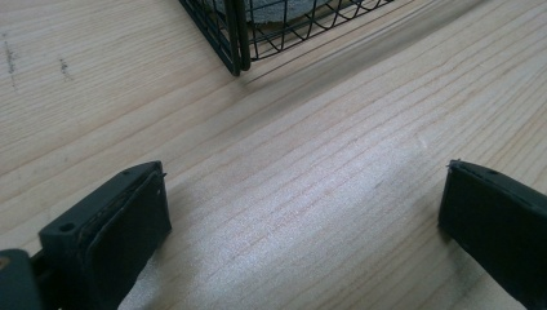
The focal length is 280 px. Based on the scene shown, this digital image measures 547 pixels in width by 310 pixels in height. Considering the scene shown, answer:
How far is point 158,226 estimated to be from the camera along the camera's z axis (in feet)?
0.26

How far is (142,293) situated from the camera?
0.09m

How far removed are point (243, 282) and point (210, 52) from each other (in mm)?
106

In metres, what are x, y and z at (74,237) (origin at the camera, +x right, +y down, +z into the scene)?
(-0.037, 0.015, 0.051)

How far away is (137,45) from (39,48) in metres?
0.05

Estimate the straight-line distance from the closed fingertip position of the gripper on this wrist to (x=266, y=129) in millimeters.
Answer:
22

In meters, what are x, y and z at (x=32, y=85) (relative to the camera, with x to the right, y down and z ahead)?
(-0.113, -0.032, 0.130)

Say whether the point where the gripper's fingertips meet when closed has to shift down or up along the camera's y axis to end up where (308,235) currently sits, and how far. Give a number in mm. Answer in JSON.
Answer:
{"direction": "down", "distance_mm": 21}

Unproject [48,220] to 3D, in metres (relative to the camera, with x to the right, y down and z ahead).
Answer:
(-0.082, 0.024, 0.101)

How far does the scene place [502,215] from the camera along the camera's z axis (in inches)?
2.59

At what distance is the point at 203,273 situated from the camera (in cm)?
9.3

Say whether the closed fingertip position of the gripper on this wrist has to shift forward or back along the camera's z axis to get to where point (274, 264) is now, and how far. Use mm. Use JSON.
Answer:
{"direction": "back", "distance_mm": 20}

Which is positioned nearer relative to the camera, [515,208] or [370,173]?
[515,208]

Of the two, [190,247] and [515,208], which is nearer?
[515,208]

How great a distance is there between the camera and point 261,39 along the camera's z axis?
0.13 metres

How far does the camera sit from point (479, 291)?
0.292 ft

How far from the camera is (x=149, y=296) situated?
90mm

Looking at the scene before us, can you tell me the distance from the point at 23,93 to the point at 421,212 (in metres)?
0.18

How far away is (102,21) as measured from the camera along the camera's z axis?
0.492ft

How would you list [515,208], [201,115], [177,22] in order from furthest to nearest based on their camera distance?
[177,22]
[201,115]
[515,208]

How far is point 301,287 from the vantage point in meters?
0.09

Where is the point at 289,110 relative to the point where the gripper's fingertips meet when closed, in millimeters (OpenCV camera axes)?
(-3, -27, 8)

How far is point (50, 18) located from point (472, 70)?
0.716 ft

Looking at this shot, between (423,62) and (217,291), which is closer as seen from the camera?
(217,291)

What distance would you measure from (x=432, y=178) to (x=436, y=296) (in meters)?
0.04

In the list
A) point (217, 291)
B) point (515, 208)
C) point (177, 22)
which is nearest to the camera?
point (515, 208)

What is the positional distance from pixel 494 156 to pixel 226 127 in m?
0.11
